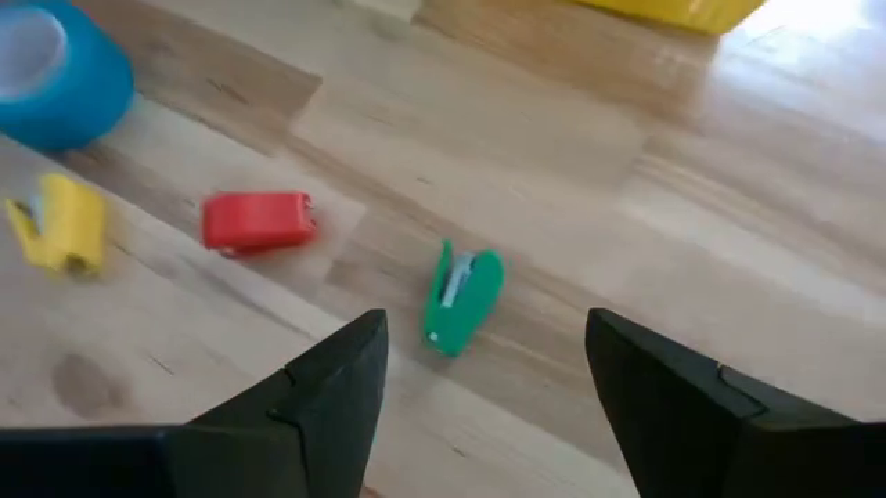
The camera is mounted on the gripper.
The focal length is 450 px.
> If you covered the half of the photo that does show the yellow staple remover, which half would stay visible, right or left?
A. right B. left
A. right
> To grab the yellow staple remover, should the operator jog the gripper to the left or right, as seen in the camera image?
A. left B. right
A. left
